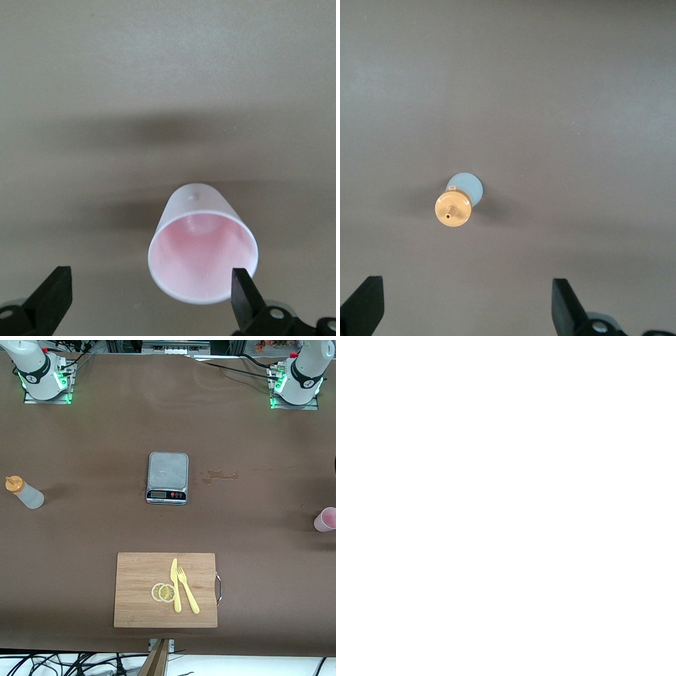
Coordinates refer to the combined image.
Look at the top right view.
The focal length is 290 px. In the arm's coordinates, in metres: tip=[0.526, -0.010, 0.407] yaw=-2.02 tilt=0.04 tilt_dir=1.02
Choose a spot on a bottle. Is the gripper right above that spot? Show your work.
Bottle: pixel (458, 201)
Going straight down, the gripper lands at: (489, 186)
Gap right in the image ≈ -0.039 m
Gap up in the image ≈ 0.000 m
Image right, in the arm's axes = (cos(yaw), sin(yaw)) = (cos(-2.02), sin(-2.02)) = (-0.434, -0.901)
Image up, in the arm's axes = (-sin(yaw), cos(yaw)) = (0.901, -0.434)
Move = gap right * image right + gap up * image up = -0.039 * (-0.434, -0.901) + 0.000 * (0.901, -0.434) = (0.017, 0.035) m
Target = tip + move = (0.526, -0.010) + (0.017, 0.035) = (0.543, 0.025) m
Length of the move = sqrt(0.017^2 + 0.035^2) = 0.039 m
Lined up (within 0.02 m)? 0.039 >= 0.02, so no
